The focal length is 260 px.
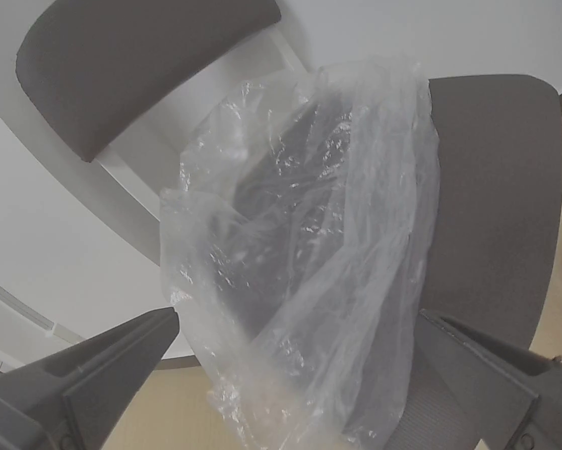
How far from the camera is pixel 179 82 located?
305 millimetres

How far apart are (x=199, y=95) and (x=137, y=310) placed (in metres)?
0.480

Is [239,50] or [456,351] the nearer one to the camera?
[456,351]

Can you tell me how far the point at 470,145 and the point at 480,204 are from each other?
68 mm

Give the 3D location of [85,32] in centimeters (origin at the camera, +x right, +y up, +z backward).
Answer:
(-24.4, 22.3, -21.9)

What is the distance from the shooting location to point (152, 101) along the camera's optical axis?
0.957 feet

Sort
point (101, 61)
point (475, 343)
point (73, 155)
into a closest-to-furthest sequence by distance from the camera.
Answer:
point (475, 343) < point (101, 61) < point (73, 155)

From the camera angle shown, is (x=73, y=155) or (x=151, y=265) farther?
(x=151, y=265)

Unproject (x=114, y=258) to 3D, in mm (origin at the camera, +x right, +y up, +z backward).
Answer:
(-284, -63, -407)

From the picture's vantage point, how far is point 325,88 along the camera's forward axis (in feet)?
0.944

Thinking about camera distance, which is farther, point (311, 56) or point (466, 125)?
point (311, 56)

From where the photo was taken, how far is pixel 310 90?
0.296 metres

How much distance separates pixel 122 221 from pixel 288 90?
322 mm

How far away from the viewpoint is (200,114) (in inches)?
20.02

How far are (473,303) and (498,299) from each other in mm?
16

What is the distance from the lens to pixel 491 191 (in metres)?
0.158

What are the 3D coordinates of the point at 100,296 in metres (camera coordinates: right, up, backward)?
(-0.386, -0.162, -0.496)

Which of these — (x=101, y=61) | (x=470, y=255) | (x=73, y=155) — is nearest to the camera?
(x=470, y=255)

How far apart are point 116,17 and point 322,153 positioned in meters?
0.312

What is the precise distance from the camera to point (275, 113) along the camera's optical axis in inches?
11.53

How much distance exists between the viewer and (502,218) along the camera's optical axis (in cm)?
14.4

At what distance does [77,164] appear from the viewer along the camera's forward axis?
1.084 ft

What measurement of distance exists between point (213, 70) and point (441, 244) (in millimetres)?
494
